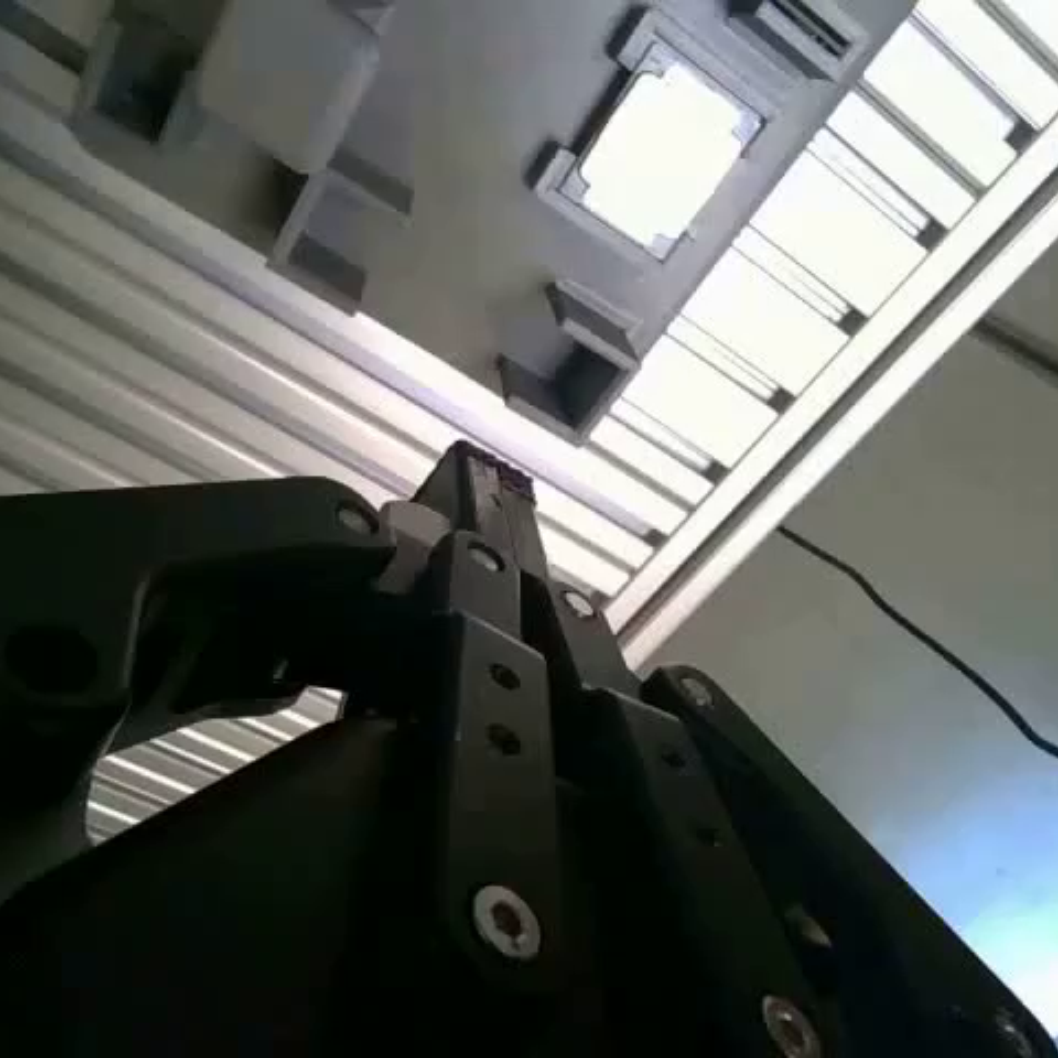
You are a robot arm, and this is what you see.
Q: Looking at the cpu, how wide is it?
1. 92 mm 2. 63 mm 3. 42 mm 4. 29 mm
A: 3. 42 mm
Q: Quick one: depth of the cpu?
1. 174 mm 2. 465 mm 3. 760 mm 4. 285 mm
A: 4. 285 mm
